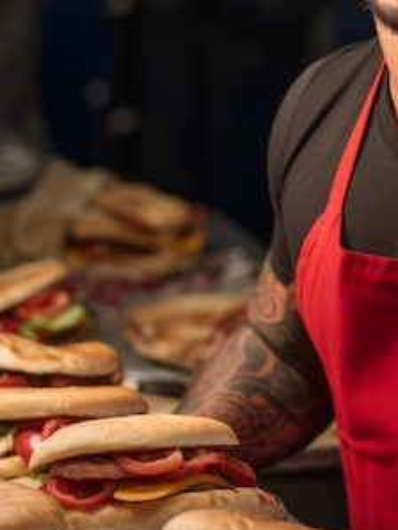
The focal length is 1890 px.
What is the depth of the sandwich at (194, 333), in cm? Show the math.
Endpoints: (124, 318), (243, 318)
True size ≈ 24.4 cm
Size in the image = 243 - 124 = 119 px
Distance = focal length * true size / size in the image = 1890 * 24.4 / 119 = 387.5 cm
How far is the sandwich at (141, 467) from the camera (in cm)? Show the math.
Endpoints: (29, 472), (238, 443)
True size ≈ 25.1 cm
Size in the image = sqrt((238 - 29)^2 + (472 - 443)^2) = 211 px
Distance = focal length * true size / size in the image = 1890 * 25.1 / 211 = 224.8 cm
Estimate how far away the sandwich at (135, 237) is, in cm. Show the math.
Endpoints: (67, 231), (205, 231)
True size ≈ 34.1 cm
Size in the image = 205 - 67 = 138 px
Distance = focal length * true size / size in the image = 1890 * 34.1 / 138 = 467.0 cm
